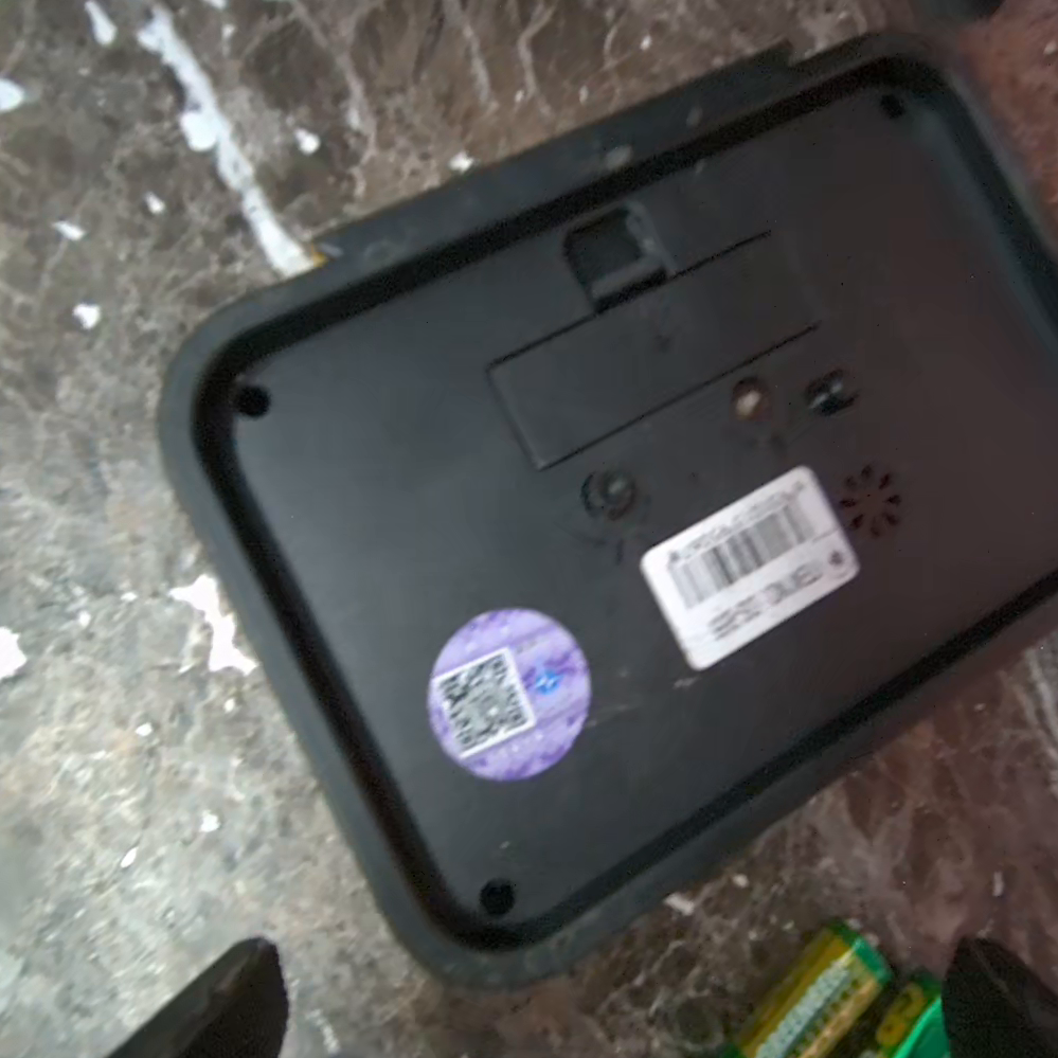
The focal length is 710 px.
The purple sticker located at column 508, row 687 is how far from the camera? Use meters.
~0.106 meters

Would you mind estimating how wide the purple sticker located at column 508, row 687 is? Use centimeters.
~2.4 centimeters

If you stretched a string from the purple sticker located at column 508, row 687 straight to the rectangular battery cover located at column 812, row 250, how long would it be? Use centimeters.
~8.6 centimeters

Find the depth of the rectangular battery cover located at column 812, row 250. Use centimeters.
~12.2 centimeters

